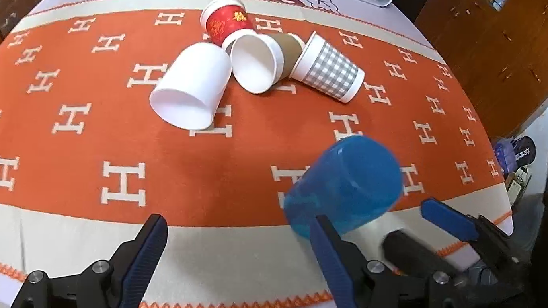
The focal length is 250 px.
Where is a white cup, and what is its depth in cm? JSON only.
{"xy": [192, 86], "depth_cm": 23.0}
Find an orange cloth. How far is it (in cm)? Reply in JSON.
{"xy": [47, 147], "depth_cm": 23.0}
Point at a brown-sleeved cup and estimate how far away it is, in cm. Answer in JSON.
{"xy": [262, 60], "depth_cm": 27.4}
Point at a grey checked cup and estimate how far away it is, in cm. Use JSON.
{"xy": [330, 68], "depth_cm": 28.6}
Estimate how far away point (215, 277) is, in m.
0.199
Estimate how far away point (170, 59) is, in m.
0.327
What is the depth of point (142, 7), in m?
0.397
